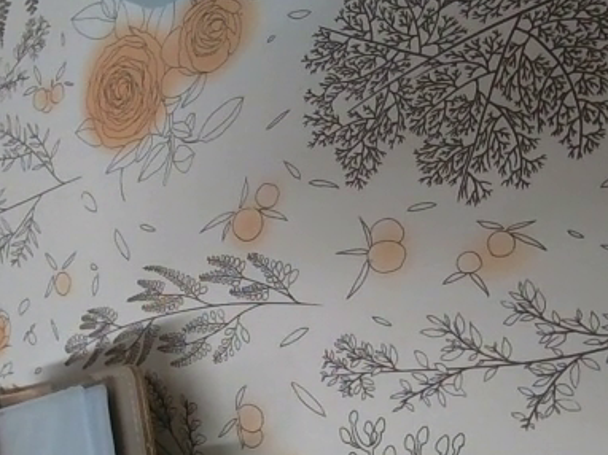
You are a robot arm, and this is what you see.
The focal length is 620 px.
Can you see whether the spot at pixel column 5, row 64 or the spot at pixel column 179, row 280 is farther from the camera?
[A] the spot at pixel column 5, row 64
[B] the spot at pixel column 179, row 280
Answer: [A]
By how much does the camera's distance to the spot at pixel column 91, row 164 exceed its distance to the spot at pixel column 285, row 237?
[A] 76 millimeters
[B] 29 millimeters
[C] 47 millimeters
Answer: [C]
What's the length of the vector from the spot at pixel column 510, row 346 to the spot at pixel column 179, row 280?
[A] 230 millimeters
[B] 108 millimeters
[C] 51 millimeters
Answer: [B]
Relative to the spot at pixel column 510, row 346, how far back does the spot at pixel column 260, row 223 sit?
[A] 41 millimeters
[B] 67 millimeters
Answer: [A]
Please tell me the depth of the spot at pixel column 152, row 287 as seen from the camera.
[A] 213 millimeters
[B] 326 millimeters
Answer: [A]
